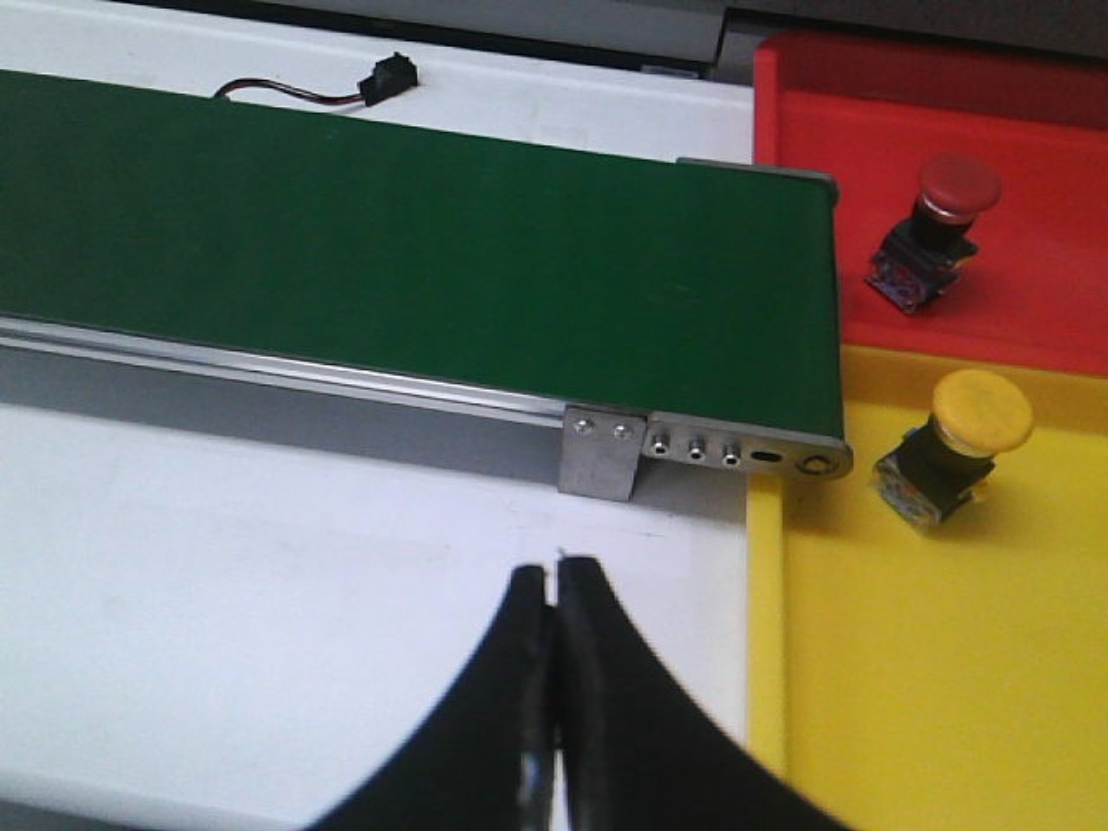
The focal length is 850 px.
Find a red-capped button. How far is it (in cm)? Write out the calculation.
Position in the image: (959, 186)
Endpoints: (921, 187), (999, 187)
Span in the image = 999 - 921 = 78 px
Physical span ~ 3.5 cm
Depth = focal length * physical span / span in the image = 850 * 3.5 / 78 = 38.1 cm
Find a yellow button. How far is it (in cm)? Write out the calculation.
Position in the image: (982, 414)
Endpoints: (934, 412), (1030, 412)
Span in the image = 1030 - 934 = 96 px
Physical span ~ 3.6 cm
Depth = focal length * physical span / span in the image = 850 * 3.6 / 96 = 31.9 cm
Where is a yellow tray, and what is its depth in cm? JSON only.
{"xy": [928, 670], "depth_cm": 34.8}
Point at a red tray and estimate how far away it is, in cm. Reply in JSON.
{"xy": [852, 108], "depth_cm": 55.7}
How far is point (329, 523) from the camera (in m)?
0.380
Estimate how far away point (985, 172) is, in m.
0.407
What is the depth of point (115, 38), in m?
0.573
